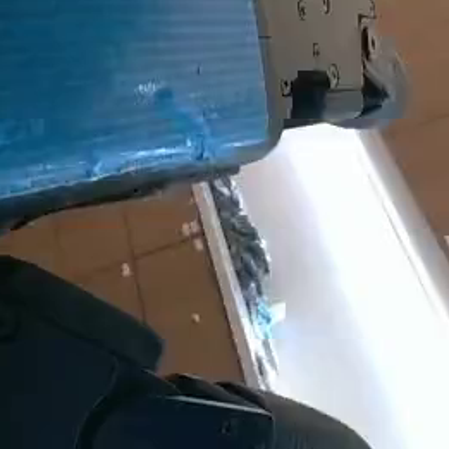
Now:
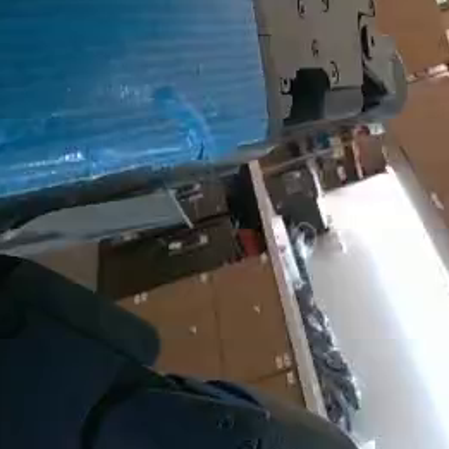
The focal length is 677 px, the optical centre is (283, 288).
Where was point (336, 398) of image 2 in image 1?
[245, 263]
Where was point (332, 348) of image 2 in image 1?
[241, 212]
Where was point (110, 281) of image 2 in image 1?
hidden
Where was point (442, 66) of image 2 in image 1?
out of view
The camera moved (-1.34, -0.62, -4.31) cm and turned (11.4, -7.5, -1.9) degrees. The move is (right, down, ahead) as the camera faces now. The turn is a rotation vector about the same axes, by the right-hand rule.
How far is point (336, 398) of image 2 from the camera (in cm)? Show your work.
Same point in image 1: (245, 263)
Lens distortion: small
With the camera's turn undone = (245, 263) rotated by (-11.4, 7.5, 1.9) degrees = (333, 399)
Disparity in x = 333 − 336 = -3 px, too small to triangulate
Estimated depth ≈ 252.9 cm
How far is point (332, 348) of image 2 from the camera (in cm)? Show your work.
Same point in image 1: (241, 212)
Lens distortion: small
With the camera's turn undone = (241, 212) rotated by (-11.4, 7.5, 1.9) degrees = (330, 347)
Disparity in x = 330 − 332 = -2 px, too small to triangulate
Estimated depth ≈ 267.9 cm
